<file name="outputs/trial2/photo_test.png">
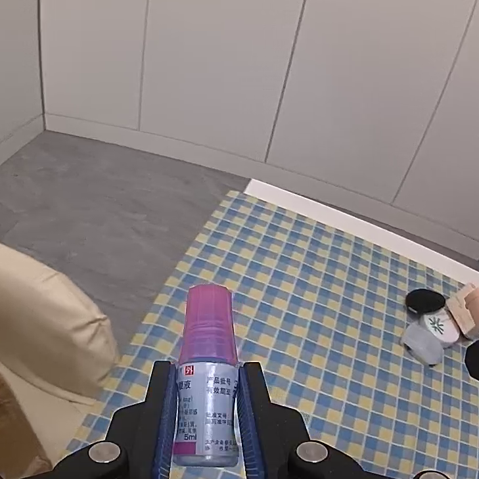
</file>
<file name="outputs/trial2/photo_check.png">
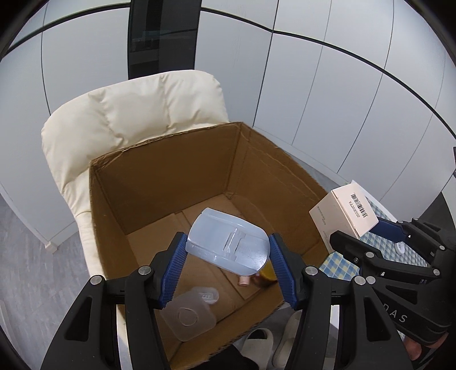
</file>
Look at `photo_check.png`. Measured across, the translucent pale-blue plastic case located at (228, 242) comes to 0.036 metres.
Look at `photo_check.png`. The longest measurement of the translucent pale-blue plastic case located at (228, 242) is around 0.057 metres.
